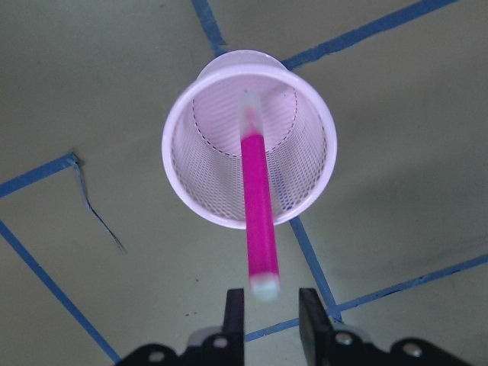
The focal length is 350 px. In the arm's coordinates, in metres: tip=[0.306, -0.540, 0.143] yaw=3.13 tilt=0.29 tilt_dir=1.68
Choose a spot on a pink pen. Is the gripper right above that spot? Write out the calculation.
Pink pen: at (260, 229)
Where the gripper would land: (270, 302)
Offset right in the picture ≈ -0.002 m
Offset up in the picture ≈ 0.025 m
Picture right, in the arm's axes = (cos(yaw), sin(yaw)) = (cos(3.13), sin(3.13)) = (-1.000, 0.012)
Picture up, in the arm's axes = (-sin(yaw), cos(yaw)) = (-0.012, -1.000)
Move = offset right · picture right + offset up · picture up = -0.002 · (-1.000, 0.012) + 0.025 · (-0.012, -1.000) = (0.002, -0.025) m
Target = tip + move = (0.306, -0.540) + (0.002, -0.025) = (0.308, -0.565) m
Distance to move = √(0.002² + (-0.025)²) = 0.025 m
Lined up (within 0.02 m)? 0.025 ≥ 0.02, so no
